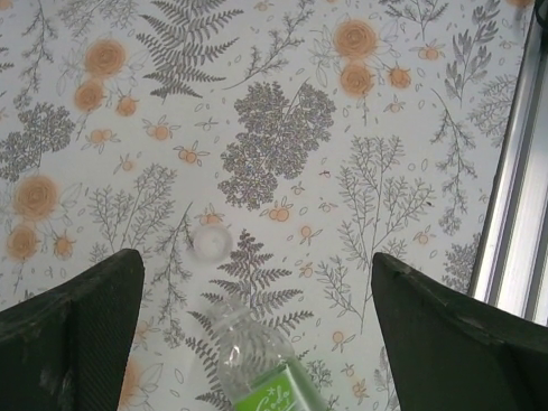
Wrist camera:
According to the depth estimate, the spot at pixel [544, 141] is 38.7 centimetres from the camera.
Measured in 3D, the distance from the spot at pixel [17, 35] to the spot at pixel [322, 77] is 30.5 centimetres.
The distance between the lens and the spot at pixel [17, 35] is 42.1 centimetres.
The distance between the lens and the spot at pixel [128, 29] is 41.9 centimetres.
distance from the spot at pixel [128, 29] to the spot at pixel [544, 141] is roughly 39.4 centimetres
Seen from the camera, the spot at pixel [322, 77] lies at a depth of 40.4 centimetres.
